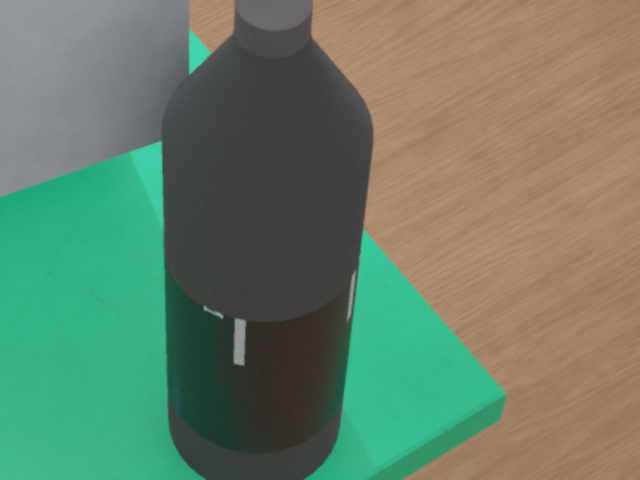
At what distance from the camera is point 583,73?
2199mm

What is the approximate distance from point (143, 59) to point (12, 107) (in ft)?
0.190

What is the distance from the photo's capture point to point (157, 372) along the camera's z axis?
1.012 metres

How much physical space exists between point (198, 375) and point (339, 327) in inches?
2.77

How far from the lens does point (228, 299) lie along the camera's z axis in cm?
83.9

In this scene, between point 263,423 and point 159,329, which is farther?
point 159,329

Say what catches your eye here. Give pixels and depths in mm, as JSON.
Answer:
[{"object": "bottle", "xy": [262, 247], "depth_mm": 803}]

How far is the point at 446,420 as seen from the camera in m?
1.004

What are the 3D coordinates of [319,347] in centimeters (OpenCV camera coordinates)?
(0.0, 4.8, 88.2)

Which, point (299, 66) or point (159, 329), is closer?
point (299, 66)

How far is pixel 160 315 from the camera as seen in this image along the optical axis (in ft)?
3.388

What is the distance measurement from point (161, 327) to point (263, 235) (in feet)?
0.801

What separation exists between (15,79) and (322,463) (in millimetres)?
293

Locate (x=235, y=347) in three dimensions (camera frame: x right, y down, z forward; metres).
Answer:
(-0.037, 0.048, 0.867)

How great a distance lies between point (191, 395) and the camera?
922mm

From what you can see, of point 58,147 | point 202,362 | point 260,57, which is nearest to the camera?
point 260,57

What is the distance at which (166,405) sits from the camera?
1.001 meters

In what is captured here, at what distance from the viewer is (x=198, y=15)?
222.1 centimetres
